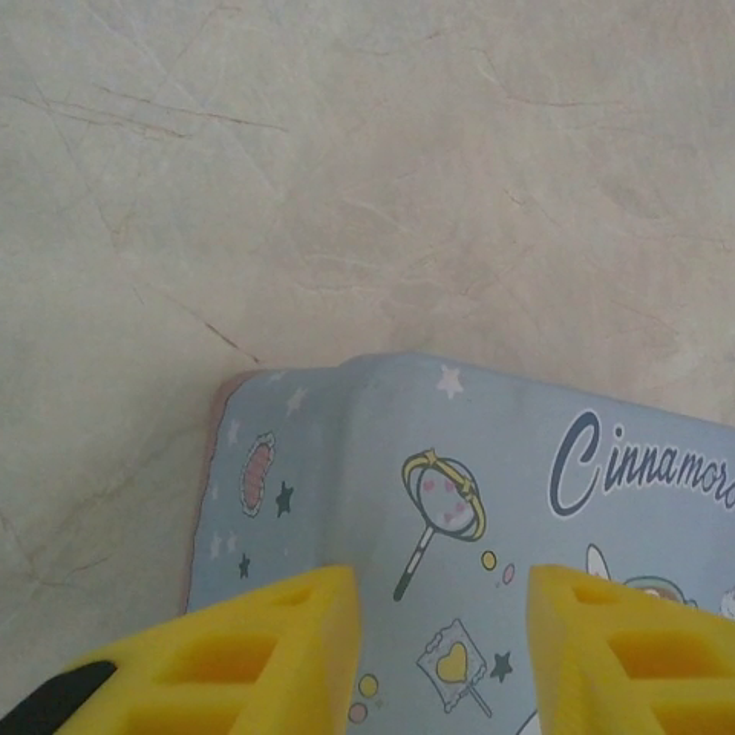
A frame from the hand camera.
Query: How should I move, left or right, to get my gripper in line with the tin at pixel column 337, row 460?
Result: left
Query: how far ahead along the gripper direction is the tin at pixel column 337, row 460
I need it in cm.
Result: around 1.4 cm
